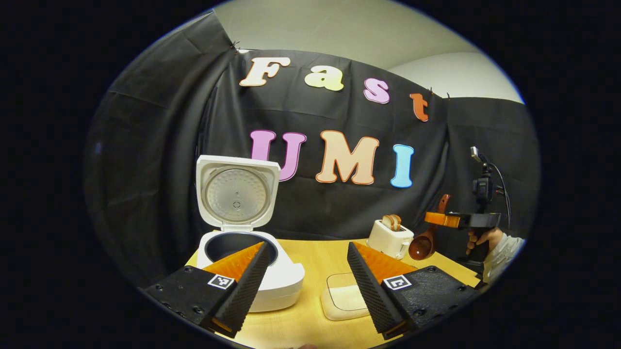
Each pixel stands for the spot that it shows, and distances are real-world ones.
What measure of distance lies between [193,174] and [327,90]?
87.0 cm

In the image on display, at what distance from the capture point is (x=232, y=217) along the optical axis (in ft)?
1.354

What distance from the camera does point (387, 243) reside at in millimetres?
501

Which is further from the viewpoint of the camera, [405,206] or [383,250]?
[405,206]

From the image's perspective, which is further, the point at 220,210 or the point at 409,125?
the point at 409,125

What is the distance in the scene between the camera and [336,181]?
2.555ft

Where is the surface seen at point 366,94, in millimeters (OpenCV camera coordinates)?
(321, -543, 723)

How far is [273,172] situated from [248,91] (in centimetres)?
65.6

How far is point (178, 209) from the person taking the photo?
1.689 feet

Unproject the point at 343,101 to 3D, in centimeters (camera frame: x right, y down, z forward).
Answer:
(18.0, -46.9, 73.0)

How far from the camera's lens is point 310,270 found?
1.495 feet

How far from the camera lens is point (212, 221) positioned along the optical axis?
1.251ft

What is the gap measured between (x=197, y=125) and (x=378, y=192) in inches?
40.97

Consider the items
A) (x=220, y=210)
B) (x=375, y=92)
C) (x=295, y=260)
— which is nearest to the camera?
(x=220, y=210)

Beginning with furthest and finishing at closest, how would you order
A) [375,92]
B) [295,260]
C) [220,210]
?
[375,92] > [295,260] > [220,210]

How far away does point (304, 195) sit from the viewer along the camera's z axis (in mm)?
780

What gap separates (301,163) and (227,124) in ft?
1.545

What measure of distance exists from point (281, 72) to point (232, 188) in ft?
2.650

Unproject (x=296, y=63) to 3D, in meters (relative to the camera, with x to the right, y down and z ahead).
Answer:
(-0.084, -0.804, 0.703)

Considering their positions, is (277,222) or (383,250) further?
(277,222)

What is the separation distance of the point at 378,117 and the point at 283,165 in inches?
23.68

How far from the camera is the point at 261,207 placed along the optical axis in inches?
17.51

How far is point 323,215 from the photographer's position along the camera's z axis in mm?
798
